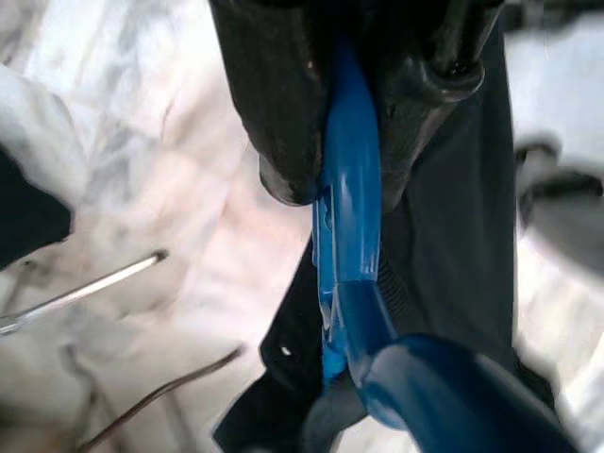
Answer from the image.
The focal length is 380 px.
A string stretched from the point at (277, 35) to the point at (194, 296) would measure 38 inches.
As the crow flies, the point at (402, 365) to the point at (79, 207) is 38 inches.
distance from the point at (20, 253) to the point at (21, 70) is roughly 16 inches
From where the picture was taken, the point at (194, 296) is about 38 inches away.
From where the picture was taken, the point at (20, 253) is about 34 inches away.
